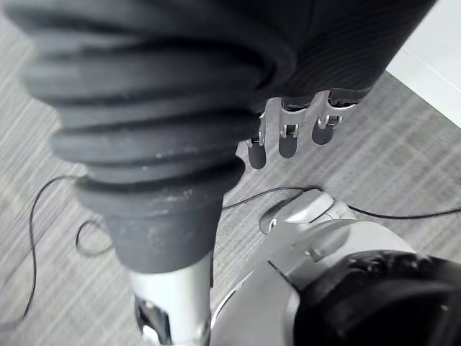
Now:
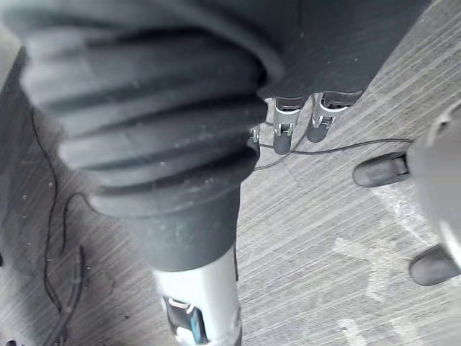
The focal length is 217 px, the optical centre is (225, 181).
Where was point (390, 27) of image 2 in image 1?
moved
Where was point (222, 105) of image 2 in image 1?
on the gripper
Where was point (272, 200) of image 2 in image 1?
hidden
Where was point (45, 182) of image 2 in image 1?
out of view
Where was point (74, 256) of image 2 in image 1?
out of view
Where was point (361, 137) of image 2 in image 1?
hidden
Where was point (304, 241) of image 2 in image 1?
hidden
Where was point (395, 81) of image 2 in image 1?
hidden
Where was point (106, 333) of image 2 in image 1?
out of view
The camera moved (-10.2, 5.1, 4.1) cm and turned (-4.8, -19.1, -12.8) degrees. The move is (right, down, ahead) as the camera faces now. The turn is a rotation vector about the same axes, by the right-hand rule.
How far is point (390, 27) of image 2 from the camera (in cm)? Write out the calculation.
Match in image 1: it moved, so can't triangulate
Depth ~ 8.7 cm
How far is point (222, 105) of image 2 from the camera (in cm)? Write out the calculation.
Match in image 1: it moves with the camera, so can't triangulate
Depth ~ 5.6 cm
